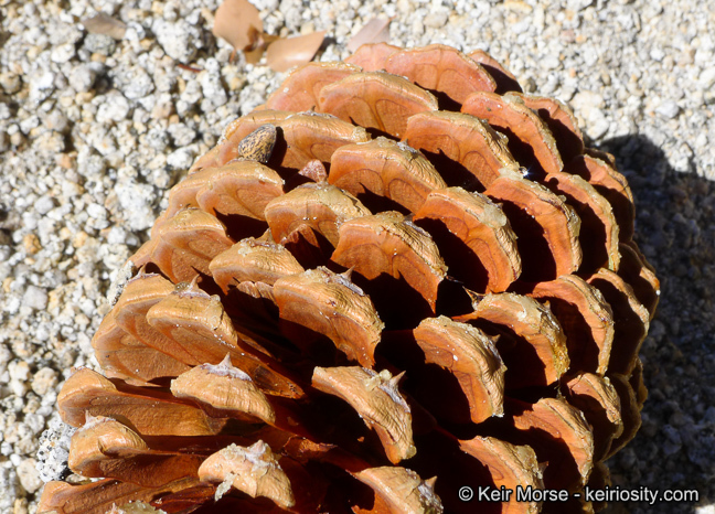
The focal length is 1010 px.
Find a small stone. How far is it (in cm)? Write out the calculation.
Position in the image: (178, 39)
Endpoints: (153, 23), (195, 51)
Size in pixels = √((195 - 153)² + (51 - 23)²) = 50 px
Real size ≈ 1.1 cm
Depth = focal length · real size / size in pixels = 1010 · 1.1 / 50 = 22.2 cm
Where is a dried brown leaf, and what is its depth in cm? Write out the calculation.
Position in the image: (292, 51)
Endpoints: (266, 62), (324, 36)
Size in pixels = √((324 - 266)² + (62 - 36)²) = 64 px
Real size ≈ 1.5 cm
Depth = focal length · real size / size in pixels = 1010 · 1.5 / 64 = 23.7 cm
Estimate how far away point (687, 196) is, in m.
0.23
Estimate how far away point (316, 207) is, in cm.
16.4
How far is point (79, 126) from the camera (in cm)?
22.1
